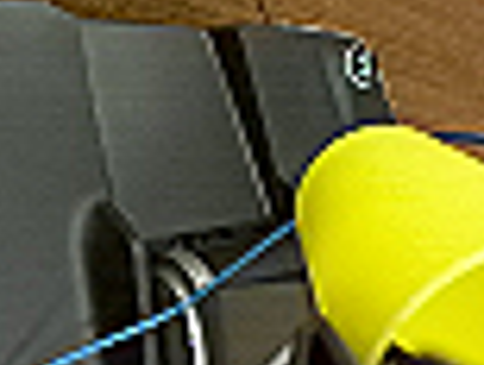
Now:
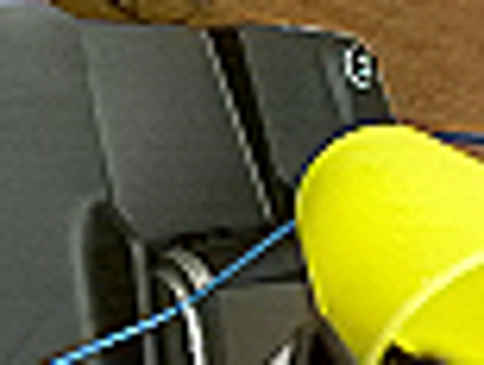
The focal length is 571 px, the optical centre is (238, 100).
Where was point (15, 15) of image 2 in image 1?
[16, 15]
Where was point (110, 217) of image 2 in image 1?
[110, 216]
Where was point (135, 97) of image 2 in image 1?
[135, 97]
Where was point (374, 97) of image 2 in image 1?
[374, 97]
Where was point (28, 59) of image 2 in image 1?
[28, 59]
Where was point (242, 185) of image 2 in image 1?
[242, 185]
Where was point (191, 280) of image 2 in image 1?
[191, 279]
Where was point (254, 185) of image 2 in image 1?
[254, 185]
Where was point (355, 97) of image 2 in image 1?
[355, 97]
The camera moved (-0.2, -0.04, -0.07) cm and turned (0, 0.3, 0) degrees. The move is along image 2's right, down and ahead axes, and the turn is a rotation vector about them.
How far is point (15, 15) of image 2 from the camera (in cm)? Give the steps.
Same point in image 1: (16, 15)
Lens distortion: small
Corrected for the turn = (16, 15) rotated by (0, -0.3, 0) degrees = (13, 15)
Disparity in x = 13 − 15 = -2 px, too small to triangulate
Depth by eye ≈ 50.0 cm
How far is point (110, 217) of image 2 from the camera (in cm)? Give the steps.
Same point in image 1: (110, 216)
Lens distortion: small
Corrected for the turn = (110, 216) rotated by (0, -0.3, 0) degrees = (107, 216)
Disparity in x = 107 − 110 = -3 px, too small to triangulate
Depth by eye ≈ 46.6 cm
